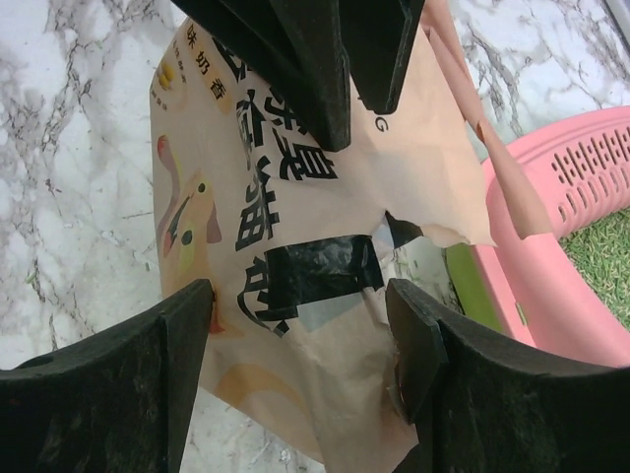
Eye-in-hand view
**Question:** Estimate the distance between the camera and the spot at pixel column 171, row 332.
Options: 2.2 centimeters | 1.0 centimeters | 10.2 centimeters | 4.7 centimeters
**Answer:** 10.2 centimeters

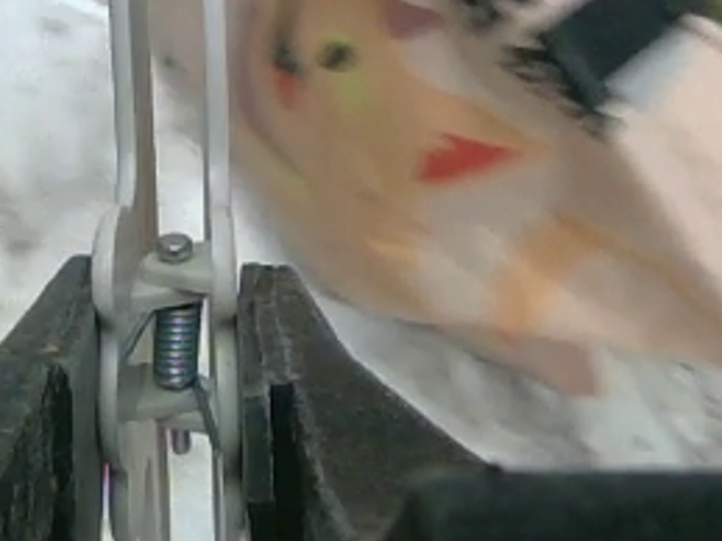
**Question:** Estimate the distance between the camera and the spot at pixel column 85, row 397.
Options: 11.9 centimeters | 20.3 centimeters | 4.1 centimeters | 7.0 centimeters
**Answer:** 11.9 centimeters

